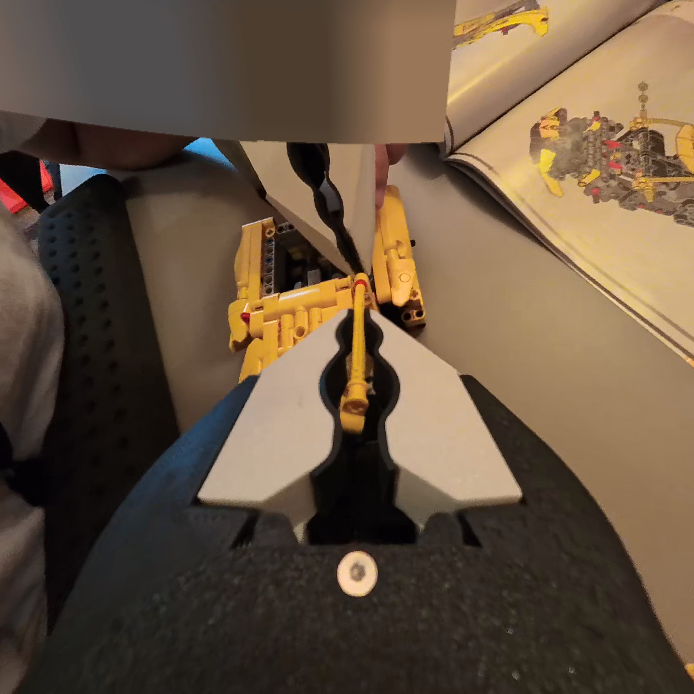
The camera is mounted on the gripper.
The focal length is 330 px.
Prompt: From the camera, how far is pixel <522, 357>? Answer in a sentence.
Response: The distance from the camera to pixel <522, 357> comes out to 19.0cm.

Prompt: I'd like to know the distance between pixel <100, 402> and pixel <545, 647>. Answer in a sentence.
Response: The segment joining pixel <100, 402> and pixel <545, 647> has a length of 29.3cm.

Prompt: For this image, determine the depth of pixel <685, 275>. Answer in a sentence.
Response: From where the picture was taken, pixel <685, 275> is about 17.7cm away.

